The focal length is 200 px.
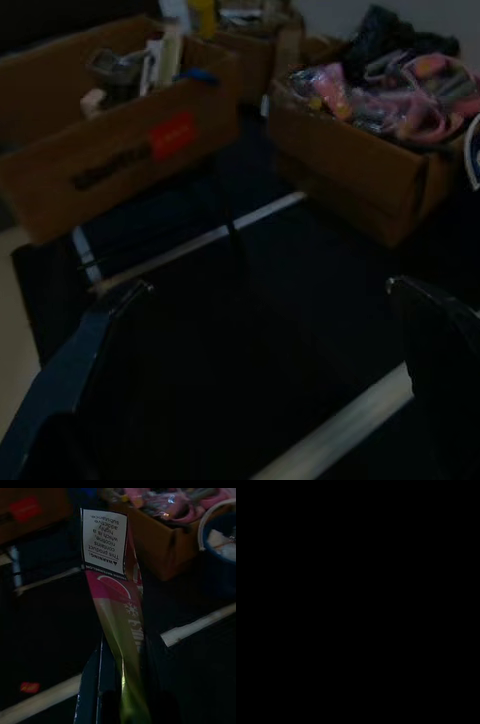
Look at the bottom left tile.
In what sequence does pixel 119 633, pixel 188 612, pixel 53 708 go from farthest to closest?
pixel 188 612
pixel 53 708
pixel 119 633

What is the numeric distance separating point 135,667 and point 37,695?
82.7cm

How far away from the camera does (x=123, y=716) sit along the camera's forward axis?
0.209 ft

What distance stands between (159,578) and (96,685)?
3.261 ft

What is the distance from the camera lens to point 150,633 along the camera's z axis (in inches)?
3.37

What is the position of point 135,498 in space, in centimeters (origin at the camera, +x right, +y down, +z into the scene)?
(7.8, -47.1, 87.0)

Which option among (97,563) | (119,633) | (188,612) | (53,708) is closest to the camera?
(119,633)

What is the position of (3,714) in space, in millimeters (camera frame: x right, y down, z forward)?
(-427, 405, 739)

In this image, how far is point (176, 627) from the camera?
86.9cm

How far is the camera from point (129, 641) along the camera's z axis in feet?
0.255

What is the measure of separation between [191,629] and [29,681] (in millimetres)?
702

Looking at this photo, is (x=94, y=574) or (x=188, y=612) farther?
(x=188, y=612)

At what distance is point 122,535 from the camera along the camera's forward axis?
97 mm

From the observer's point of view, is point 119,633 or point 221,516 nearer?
point 119,633

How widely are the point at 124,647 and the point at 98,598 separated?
2.3 cm

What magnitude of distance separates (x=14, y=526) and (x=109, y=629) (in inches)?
30.22

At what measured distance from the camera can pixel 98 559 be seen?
3.83 inches

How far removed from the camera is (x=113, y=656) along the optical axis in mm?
75

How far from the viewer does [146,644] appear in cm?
8.0

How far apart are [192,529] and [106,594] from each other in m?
0.816

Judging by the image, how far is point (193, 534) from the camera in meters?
0.814

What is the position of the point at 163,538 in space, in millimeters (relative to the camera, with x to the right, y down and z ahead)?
(188, -278, 822)

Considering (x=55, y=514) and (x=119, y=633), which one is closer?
(x=119, y=633)
